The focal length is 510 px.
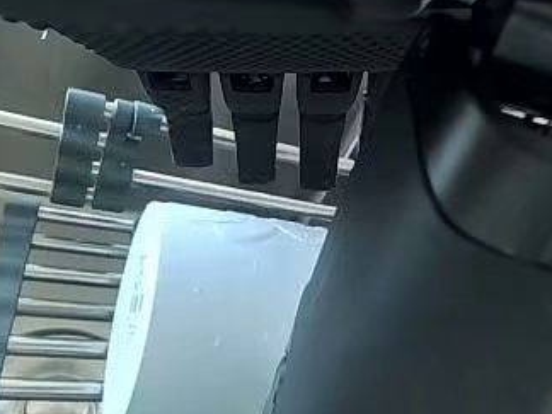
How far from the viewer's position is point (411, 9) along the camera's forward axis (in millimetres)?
56

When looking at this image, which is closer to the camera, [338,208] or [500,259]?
[500,259]

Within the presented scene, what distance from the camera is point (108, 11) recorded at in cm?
6.0

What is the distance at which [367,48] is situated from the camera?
7.6 centimetres

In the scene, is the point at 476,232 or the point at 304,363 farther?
the point at 304,363

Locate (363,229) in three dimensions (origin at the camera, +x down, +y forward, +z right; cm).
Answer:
(0.3, 6.5, 1.1)

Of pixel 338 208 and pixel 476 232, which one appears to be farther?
pixel 338 208

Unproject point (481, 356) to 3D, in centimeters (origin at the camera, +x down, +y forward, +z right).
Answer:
(1.8, 6.2, 2.4)

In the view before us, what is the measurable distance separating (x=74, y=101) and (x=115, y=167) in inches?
1.43

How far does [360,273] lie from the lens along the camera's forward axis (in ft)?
0.217

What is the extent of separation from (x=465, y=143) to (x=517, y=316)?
0.021 m

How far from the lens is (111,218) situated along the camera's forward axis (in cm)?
24.3

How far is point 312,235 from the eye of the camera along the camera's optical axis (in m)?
0.166

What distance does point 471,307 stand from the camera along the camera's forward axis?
58mm

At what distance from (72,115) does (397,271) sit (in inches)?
7.19

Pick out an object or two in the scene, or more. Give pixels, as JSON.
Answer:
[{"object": "cup", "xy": [210, 321]}]

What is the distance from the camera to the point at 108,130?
218 millimetres
